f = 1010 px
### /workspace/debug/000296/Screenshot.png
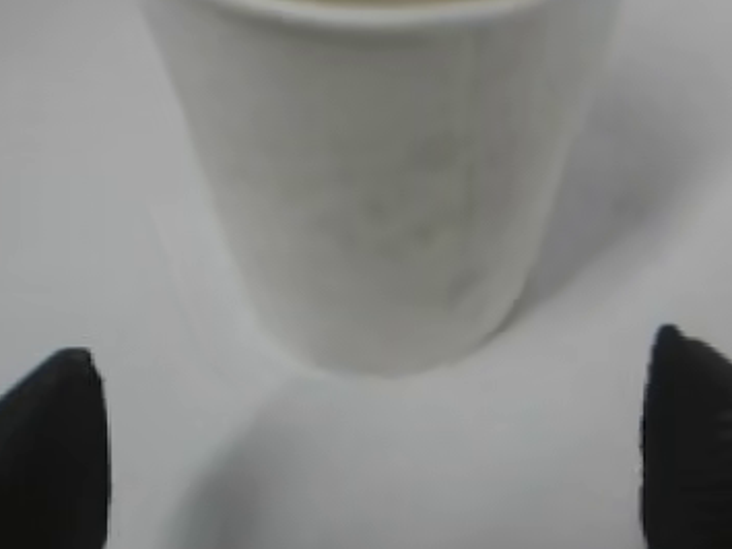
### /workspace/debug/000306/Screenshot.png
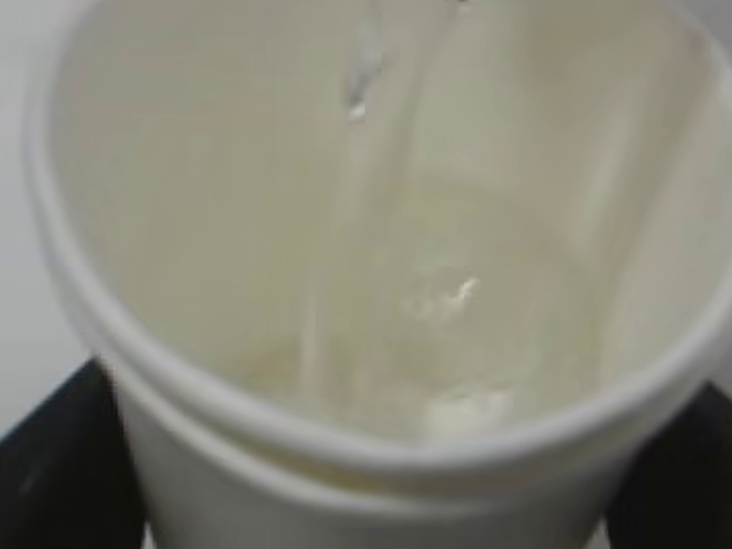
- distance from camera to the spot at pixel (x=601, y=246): 5 inches
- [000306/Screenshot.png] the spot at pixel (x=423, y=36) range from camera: 5 inches
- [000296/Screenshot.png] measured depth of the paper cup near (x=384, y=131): 5 inches
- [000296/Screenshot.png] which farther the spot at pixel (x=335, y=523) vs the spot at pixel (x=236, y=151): The spot at pixel (x=335, y=523)
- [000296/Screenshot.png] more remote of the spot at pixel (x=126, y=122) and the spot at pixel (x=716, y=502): The spot at pixel (x=126, y=122)
